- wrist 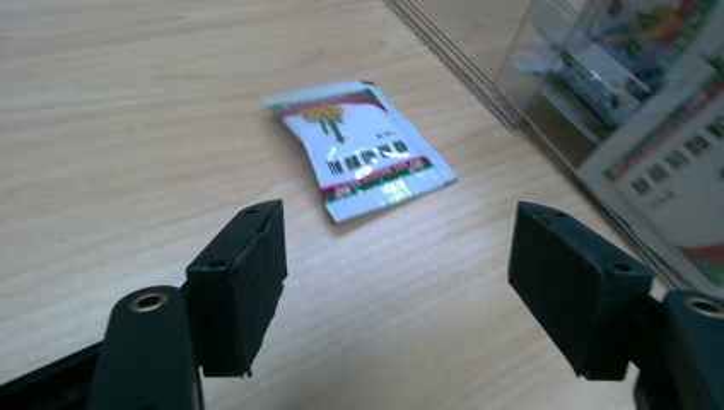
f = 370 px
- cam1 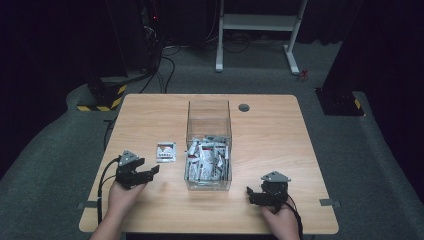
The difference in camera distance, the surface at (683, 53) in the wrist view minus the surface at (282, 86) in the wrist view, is -0.076 meters.
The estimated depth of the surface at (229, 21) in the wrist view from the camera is 0.240 meters.
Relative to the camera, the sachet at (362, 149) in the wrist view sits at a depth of 0.184 meters.
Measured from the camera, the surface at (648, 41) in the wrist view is 0.143 meters away.
